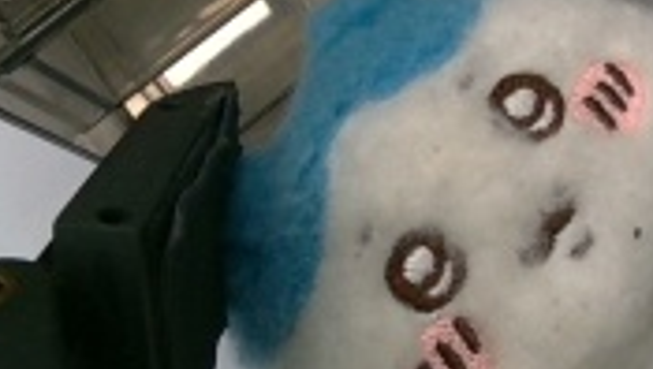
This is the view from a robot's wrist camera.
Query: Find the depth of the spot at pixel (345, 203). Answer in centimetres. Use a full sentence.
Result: The z-distance from the camera to the spot at pixel (345, 203) is 7.7 centimetres.
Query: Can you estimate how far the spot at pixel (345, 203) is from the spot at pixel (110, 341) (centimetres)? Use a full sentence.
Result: The spot at pixel (110, 341) and the spot at pixel (345, 203) sit about 2.4 centimetres from each other.
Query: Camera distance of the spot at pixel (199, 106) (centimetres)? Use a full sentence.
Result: The estimated depth of the spot at pixel (199, 106) from the camera is 9.7 centimetres.
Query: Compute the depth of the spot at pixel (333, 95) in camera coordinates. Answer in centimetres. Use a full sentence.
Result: The range from the camera to the spot at pixel (333, 95) is 8.1 centimetres.
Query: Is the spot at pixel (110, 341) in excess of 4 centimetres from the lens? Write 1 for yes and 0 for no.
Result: 1
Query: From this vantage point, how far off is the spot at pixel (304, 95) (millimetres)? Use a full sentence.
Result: In this image, the depth of the spot at pixel (304, 95) is roughly 85 millimetres.
